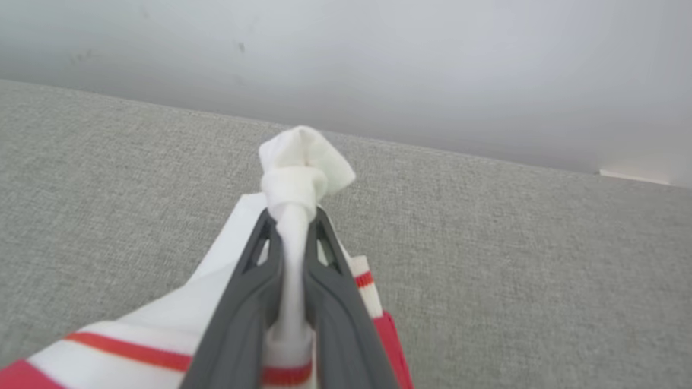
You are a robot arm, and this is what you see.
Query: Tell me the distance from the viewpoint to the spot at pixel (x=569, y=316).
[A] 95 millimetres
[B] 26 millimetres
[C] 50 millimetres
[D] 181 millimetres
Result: [D] 181 millimetres
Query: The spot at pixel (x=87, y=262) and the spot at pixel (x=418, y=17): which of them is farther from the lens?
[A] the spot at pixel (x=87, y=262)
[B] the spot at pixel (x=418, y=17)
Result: [B] the spot at pixel (x=418, y=17)
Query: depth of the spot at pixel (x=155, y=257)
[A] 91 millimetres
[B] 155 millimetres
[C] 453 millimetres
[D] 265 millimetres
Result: [B] 155 millimetres
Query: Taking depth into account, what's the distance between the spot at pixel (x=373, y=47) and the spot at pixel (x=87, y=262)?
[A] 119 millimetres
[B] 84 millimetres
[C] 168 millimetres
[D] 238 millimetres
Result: [D] 238 millimetres
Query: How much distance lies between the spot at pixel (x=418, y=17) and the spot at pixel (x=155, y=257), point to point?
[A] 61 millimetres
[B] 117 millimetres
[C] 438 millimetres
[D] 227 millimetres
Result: [D] 227 millimetres
